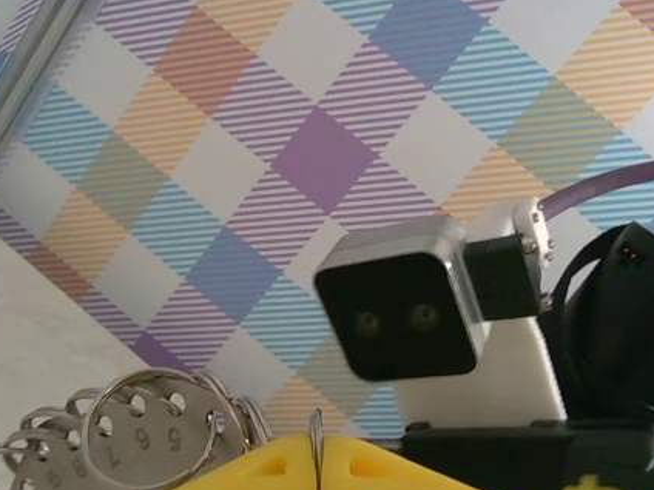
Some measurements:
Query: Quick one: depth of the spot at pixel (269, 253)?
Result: Approximately 0.711 meters
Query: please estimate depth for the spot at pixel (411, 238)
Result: Approximately 0.171 meters
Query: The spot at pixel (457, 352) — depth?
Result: Approximately 0.171 meters
